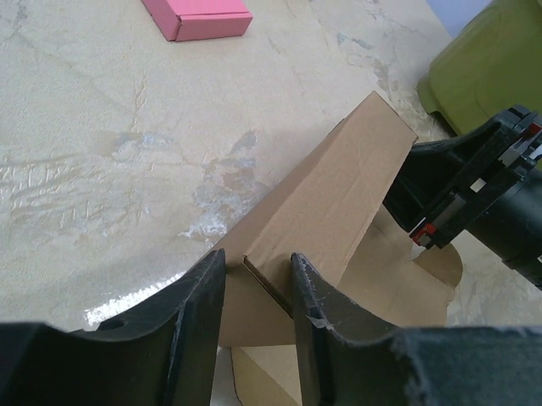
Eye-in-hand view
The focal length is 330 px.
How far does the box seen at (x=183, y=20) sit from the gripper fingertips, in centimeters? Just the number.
23
